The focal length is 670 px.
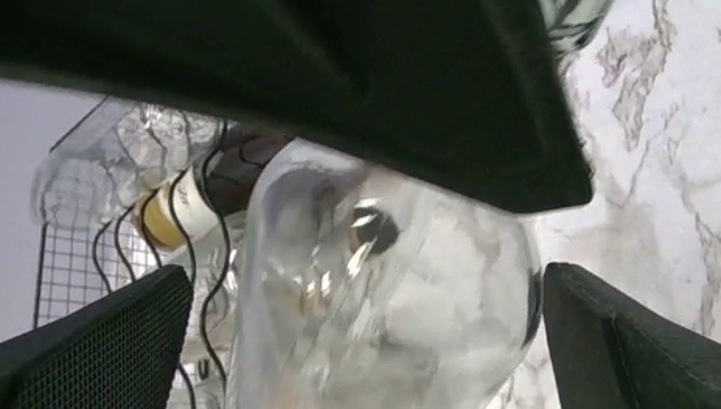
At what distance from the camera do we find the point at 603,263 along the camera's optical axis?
35.2 cm

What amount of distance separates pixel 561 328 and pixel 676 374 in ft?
0.167

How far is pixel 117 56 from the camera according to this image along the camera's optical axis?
0.078 meters

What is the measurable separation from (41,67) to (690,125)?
0.328 metres

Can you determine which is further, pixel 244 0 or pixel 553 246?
pixel 553 246

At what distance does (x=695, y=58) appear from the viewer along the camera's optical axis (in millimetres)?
337

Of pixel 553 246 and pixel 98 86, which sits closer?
pixel 98 86

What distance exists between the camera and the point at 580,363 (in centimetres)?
12.3

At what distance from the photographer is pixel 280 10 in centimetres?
6.9

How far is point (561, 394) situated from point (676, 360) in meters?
0.050

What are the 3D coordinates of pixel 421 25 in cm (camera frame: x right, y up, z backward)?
(0.7, 1.9, -7.1)

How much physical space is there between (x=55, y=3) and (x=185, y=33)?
0.046 ft

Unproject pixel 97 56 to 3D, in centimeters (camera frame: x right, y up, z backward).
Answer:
(-3.0, 1.7, -7.7)

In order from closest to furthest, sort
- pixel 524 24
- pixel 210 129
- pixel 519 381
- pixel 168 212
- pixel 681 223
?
pixel 524 24 < pixel 681 223 < pixel 519 381 < pixel 210 129 < pixel 168 212

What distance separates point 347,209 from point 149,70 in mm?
59

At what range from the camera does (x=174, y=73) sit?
0.079 metres

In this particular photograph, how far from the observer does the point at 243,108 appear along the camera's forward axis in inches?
3.23

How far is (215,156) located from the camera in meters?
0.512

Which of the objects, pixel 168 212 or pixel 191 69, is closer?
pixel 191 69

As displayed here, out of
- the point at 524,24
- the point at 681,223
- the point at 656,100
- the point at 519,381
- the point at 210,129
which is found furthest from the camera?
the point at 210,129

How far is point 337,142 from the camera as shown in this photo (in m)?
0.085

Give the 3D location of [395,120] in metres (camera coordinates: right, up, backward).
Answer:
(0.004, 0.010, -0.082)

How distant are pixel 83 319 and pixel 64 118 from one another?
739 millimetres
